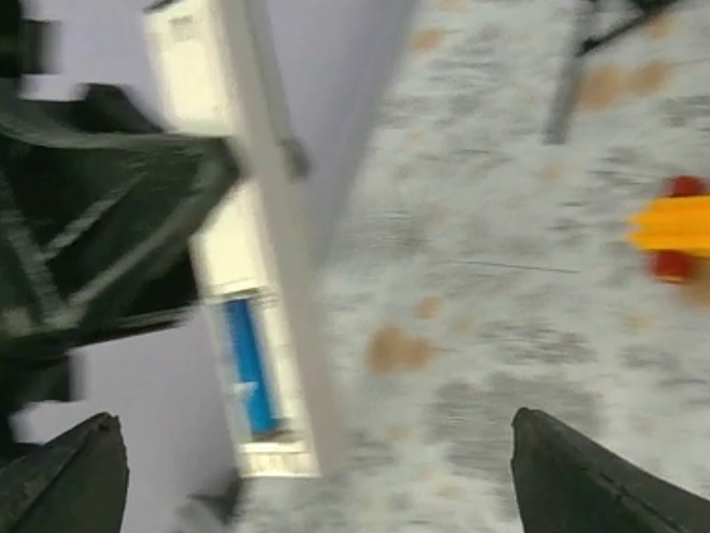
Operator: With the spot at pixel (679, 224) as zero, what's the depth of the spot at pixel (314, 521)?
Robot: ~20.4 cm
Operator: which of the spot at pixel (556, 281) and the spot at pixel (166, 419) does the camera see from farther away
Robot: The spot at pixel (166, 419)
Operator: Determine whether the spot at pixel (480, 447) or the spot at pixel (224, 294) is closer to the camera.
Robot: The spot at pixel (224, 294)
